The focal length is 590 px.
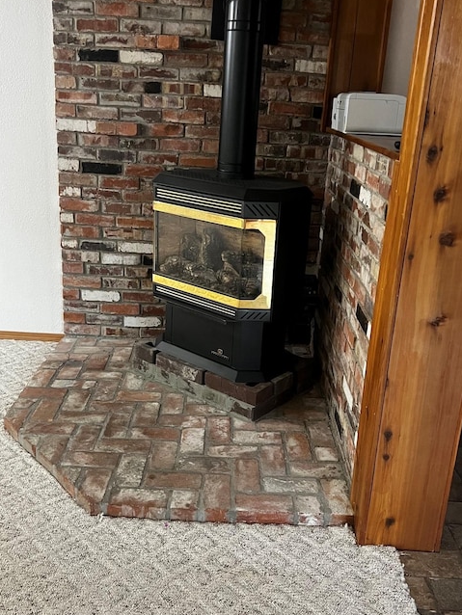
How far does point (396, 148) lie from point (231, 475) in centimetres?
122

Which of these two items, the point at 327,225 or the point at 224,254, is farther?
the point at 327,225

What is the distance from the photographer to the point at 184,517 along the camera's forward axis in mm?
1916

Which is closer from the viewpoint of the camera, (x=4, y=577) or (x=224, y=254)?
(x=4, y=577)

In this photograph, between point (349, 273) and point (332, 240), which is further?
point (332, 240)

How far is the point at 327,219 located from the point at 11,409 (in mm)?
1666

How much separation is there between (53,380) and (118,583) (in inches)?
47.4

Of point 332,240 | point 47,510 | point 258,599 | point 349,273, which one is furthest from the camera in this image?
point 332,240

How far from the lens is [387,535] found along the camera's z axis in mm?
1856

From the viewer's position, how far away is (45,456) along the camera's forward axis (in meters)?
2.13

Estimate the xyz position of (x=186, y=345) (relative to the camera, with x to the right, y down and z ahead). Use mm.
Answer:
(-199, 170, 2657)

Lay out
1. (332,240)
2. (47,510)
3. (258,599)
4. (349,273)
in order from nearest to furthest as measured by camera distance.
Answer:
1. (258,599)
2. (47,510)
3. (349,273)
4. (332,240)

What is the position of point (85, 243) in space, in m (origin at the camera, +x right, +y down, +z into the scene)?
(-0.74, -0.33, 3.01)

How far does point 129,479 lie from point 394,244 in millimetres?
1169

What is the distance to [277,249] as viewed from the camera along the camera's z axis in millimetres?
2291

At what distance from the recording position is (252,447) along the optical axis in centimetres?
225

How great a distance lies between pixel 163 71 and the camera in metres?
2.76

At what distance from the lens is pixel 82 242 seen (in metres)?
3.01

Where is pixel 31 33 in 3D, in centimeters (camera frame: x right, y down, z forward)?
(-93, -127, 272)

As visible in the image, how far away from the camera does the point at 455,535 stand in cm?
195

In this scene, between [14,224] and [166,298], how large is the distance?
39.0 inches

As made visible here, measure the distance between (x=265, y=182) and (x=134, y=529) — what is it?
4.54 feet

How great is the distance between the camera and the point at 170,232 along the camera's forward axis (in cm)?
255
